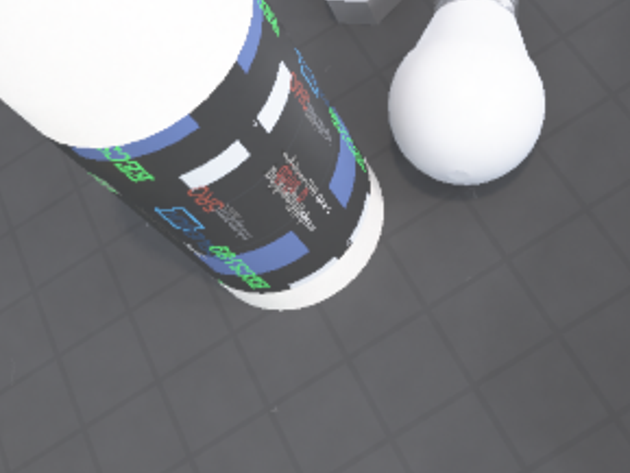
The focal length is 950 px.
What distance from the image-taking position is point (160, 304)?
0.32 meters

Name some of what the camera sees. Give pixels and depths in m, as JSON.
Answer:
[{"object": "bottle", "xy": [114, 16], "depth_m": 0.183}, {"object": "bulb", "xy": [469, 70], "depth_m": 0.257}]

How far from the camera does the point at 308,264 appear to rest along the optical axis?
0.27 m

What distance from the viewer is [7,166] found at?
362mm

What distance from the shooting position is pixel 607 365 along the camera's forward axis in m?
0.26

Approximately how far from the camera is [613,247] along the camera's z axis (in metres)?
0.27

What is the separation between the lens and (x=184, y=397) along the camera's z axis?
0.977 ft

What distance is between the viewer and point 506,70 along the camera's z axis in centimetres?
25.8

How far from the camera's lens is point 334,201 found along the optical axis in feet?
0.87
